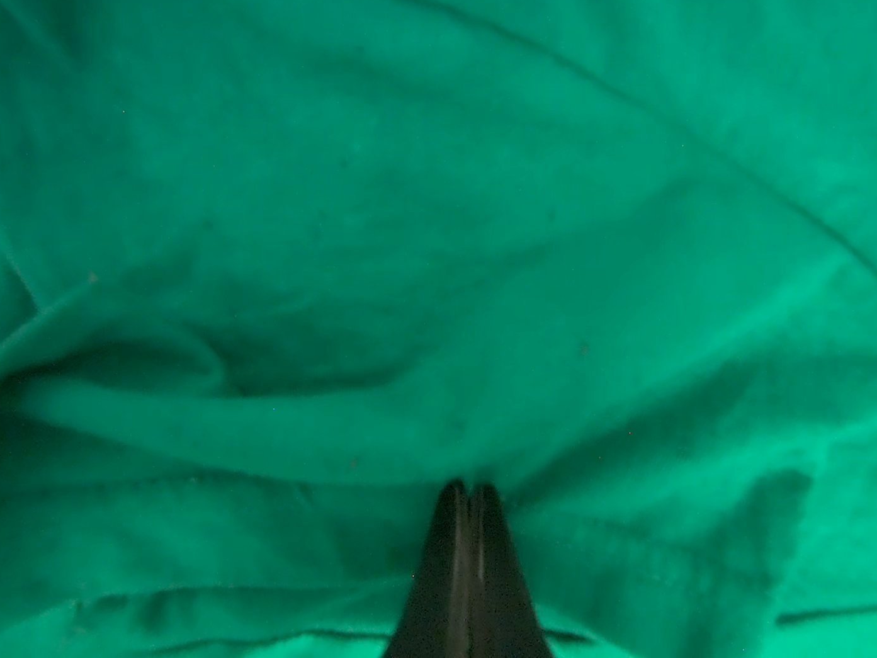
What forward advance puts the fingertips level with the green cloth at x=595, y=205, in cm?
About 1.9 cm.
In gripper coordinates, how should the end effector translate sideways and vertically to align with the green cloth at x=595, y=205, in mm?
Move the gripper 25 mm right and 61 mm up.
